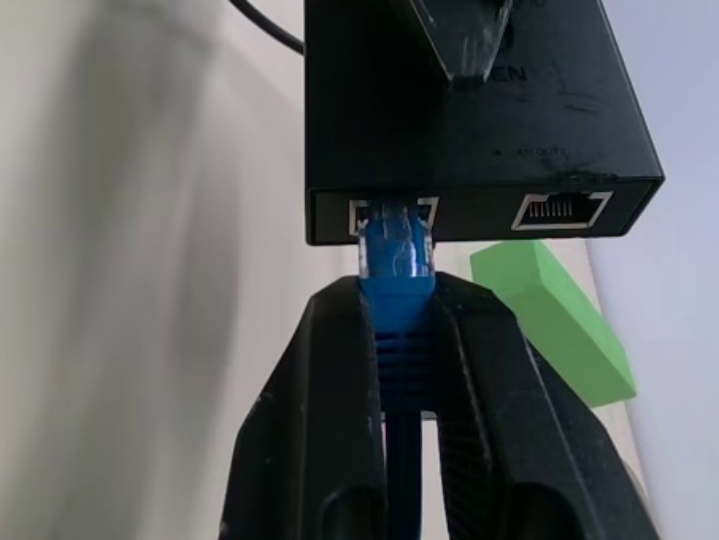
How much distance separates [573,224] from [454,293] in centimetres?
3.0

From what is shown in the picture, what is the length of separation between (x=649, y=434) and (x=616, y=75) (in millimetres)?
648

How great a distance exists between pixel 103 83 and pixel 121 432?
4.46 inches

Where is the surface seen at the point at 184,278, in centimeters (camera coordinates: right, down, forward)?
(-5.7, 0.3, 20.2)

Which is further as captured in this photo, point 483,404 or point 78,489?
point 78,489

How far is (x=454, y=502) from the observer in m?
0.073

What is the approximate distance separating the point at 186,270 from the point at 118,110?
0.190 feet

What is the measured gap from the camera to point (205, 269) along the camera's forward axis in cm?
21.2

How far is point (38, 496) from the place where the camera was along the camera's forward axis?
0.449ft

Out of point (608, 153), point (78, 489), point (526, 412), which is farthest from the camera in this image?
point (78, 489)

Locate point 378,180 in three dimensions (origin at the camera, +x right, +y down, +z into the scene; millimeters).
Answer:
(3, -14, 100)

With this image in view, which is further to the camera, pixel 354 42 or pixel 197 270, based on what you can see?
pixel 197 270

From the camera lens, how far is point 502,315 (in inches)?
3.26

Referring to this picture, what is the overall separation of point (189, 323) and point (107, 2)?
0.119 metres

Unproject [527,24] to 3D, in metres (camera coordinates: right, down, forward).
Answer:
(0.031, -0.045, 0.113)

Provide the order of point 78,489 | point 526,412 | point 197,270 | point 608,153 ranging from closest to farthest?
point 526,412, point 608,153, point 78,489, point 197,270

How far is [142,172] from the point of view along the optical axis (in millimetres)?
202

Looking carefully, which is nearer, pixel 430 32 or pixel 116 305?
pixel 430 32

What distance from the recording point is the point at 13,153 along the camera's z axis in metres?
0.161

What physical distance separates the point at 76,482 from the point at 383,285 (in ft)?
0.325

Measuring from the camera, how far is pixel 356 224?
0.348ft

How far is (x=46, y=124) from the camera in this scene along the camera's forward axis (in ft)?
0.571

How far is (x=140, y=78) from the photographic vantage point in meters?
0.216
